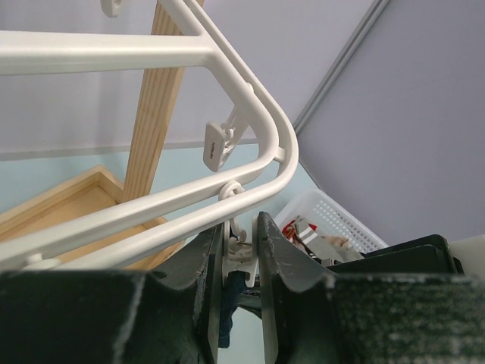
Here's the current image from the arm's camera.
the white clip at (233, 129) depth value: 7.4 in
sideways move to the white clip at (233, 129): 0.2 in to the left
